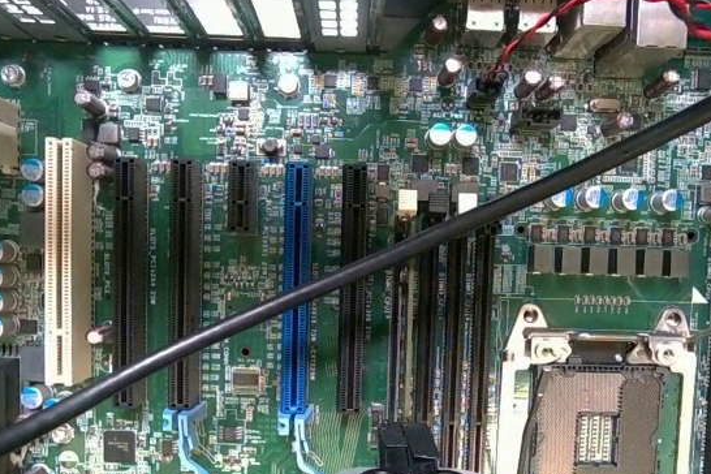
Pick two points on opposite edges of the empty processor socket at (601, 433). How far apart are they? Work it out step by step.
Actual size ≈ 4.8 cm
Edges: (533, 428), (652, 438)
Apparent size = √((652 − 533)² + (438 − 428)²) = 119 px
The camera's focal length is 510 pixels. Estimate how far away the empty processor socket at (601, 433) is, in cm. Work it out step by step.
Depth = focal length × actual size ÷ apparent size = 510 × 4.8 ÷ 119 = 20.6 cm
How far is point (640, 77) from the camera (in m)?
0.19
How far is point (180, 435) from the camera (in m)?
0.18
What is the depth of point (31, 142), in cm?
18.7
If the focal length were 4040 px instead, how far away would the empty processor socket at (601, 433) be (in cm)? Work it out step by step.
Depth = focal length × actual size ÷ apparent size = 4040 × 4.8 ÷ 119 = 163.0 cm
